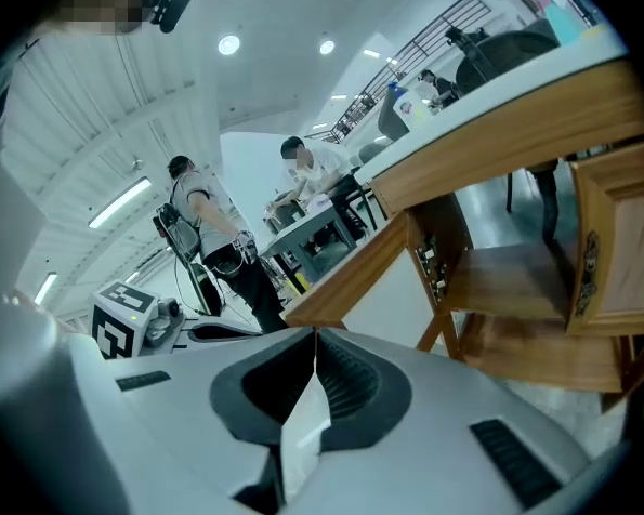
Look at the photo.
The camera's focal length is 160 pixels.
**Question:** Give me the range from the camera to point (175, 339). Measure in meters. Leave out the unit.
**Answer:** 0.129

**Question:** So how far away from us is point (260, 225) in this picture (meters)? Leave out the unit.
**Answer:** 2.888

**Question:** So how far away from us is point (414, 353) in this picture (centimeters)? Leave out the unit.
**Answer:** 6.9

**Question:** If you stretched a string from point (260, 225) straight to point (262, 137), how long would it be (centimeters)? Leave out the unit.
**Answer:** 245.9

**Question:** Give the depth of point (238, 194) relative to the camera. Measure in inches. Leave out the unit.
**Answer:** 109.8

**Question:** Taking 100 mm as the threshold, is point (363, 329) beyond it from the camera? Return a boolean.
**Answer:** True

